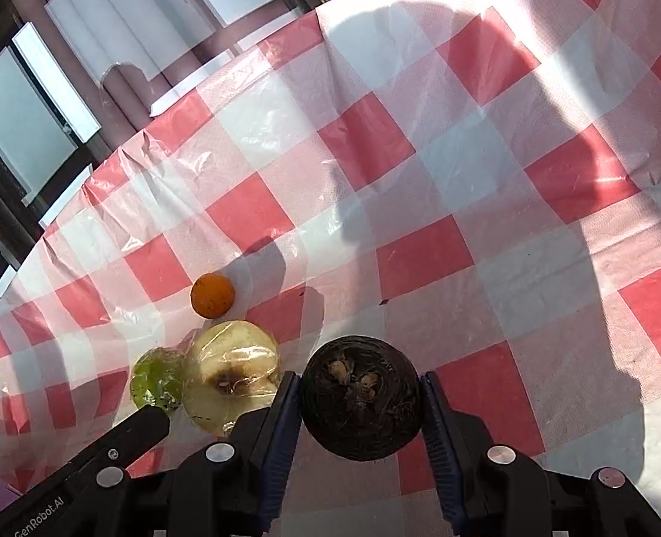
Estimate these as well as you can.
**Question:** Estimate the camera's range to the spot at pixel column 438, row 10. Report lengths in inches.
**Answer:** 8.1in

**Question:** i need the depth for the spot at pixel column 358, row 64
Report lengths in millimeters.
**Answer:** 235mm

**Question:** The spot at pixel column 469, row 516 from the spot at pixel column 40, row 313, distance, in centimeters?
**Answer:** 47.0cm

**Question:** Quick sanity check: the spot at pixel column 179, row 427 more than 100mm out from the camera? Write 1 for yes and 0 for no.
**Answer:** 1

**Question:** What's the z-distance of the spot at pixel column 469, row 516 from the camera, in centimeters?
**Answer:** 5.8cm

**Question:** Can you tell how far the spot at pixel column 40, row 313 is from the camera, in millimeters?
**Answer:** 344mm

